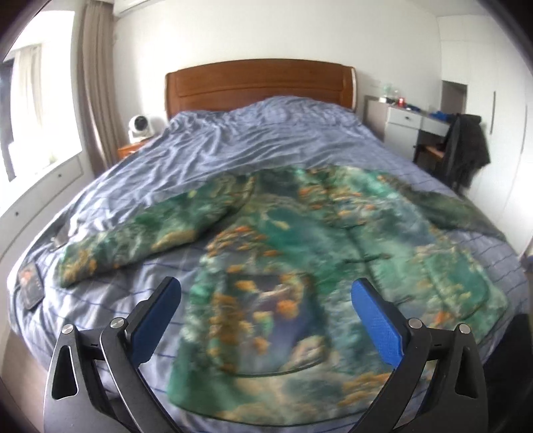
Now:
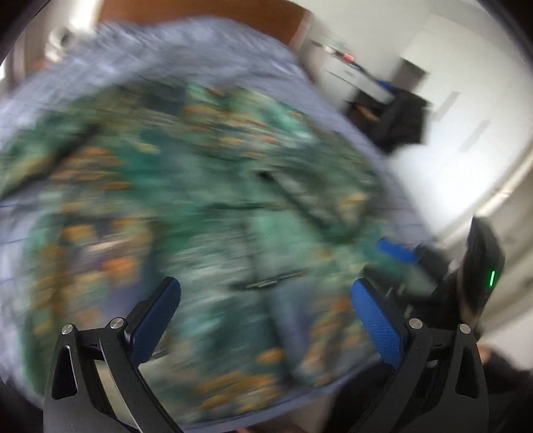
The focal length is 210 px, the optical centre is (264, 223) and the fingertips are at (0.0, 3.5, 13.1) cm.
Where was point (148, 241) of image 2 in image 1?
[302, 288]
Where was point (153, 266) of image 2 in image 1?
[313, 305]
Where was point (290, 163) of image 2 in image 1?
[389, 222]
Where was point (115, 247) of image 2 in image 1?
[279, 294]
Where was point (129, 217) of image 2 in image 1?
[287, 274]
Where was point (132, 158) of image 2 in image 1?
[274, 233]
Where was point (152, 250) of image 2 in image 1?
[308, 294]
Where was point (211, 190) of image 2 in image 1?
[341, 251]
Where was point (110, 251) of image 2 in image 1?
[275, 297]
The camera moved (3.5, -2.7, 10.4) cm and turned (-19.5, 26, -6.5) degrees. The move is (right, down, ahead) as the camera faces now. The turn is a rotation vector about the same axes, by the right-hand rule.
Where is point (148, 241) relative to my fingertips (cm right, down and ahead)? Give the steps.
In image 1: (302, 288)
Lens distortion: too large to triangulate
Estimated depth: about 17.7 cm
Right of the camera: about -11.0 cm
Down from the camera: about 1.7 cm
From the fingertips = (right, down, depth) - fingertips = (-11.0, 1.7, 17.7) - (0.0, 3.5, 13.1) = (-11.0, -1.8, 4.6) cm
Between the fingers? no
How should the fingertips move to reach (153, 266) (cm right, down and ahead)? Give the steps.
In image 1: (313, 305)
Lens distortion: too large to triangulate
Estimated depth: about 16.7 cm
Right of the camera: about -10.0 cm
Down from the camera: about 3.9 cm
From the fingertips = (right, down, depth) - fingertips = (-10.0, 3.9, 16.7) - (0.0, 3.5, 13.1) = (-10.0, 0.4, 3.6) cm
Between the fingers? no
